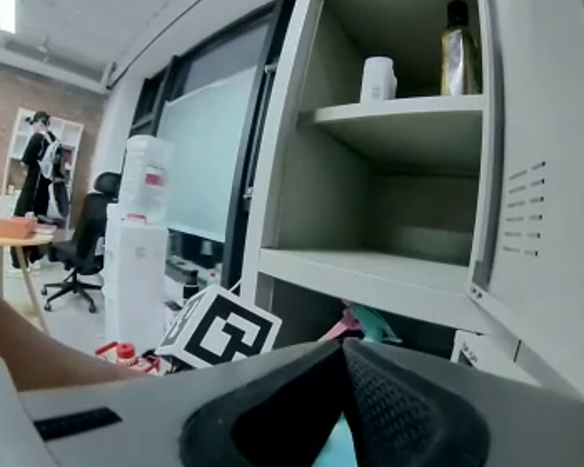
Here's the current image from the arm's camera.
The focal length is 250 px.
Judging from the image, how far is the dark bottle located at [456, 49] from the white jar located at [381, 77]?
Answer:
116 millimeters
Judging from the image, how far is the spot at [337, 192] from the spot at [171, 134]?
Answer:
2444 millimeters
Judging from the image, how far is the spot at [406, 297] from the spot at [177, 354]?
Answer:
189 millimeters
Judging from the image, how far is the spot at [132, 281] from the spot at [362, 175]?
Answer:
1374 millimeters
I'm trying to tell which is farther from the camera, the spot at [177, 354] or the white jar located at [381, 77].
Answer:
the white jar located at [381, 77]
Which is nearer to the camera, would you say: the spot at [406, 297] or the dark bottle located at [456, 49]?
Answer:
the spot at [406, 297]
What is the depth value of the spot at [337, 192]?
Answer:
481 millimeters
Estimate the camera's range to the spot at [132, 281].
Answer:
1343 millimeters
